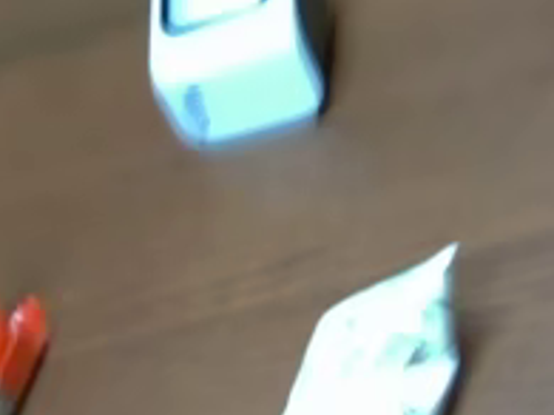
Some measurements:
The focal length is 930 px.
The depth of point (404, 12) is 0.54 meters.
The range from the camera to point (217, 1) is 0.51 meters.
Between point (72, 66) and point (436, 385), the distance is 0.44 meters.
The actual distance between point (404, 12) and point (217, 1) is close to 0.11 meters.
The camera sees point (285, 194) at a depth of 0.49 meters.
A string stretched from point (285, 194) to point (515, 189) would measure 0.12 meters.
